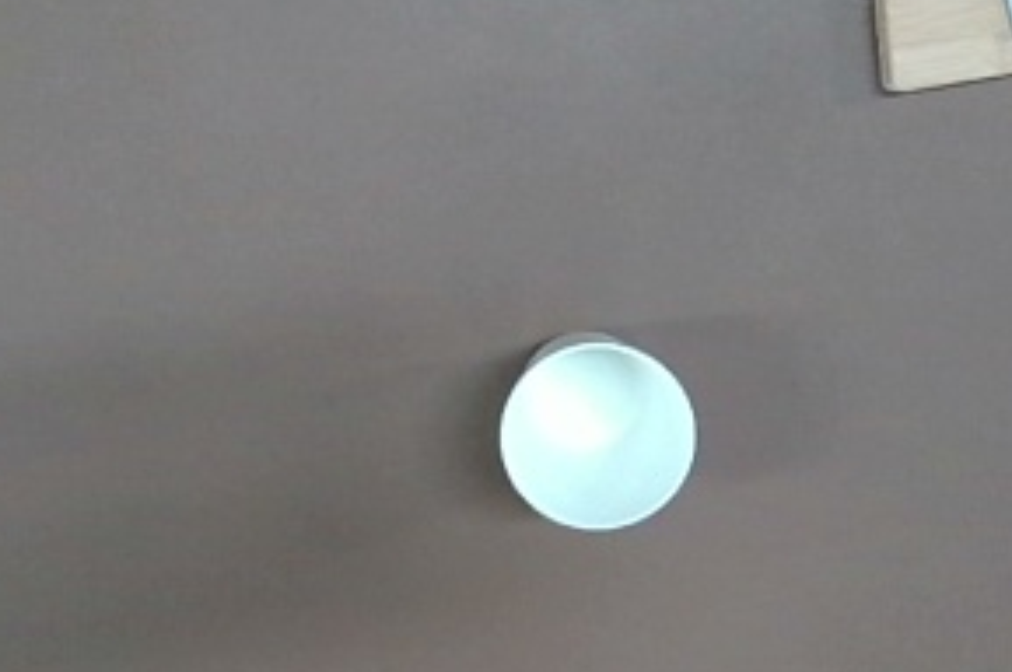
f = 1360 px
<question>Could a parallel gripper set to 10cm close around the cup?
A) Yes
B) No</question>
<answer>A) Yes</answer>
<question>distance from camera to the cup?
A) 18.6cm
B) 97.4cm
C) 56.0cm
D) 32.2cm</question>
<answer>C) 56.0cm</answer>
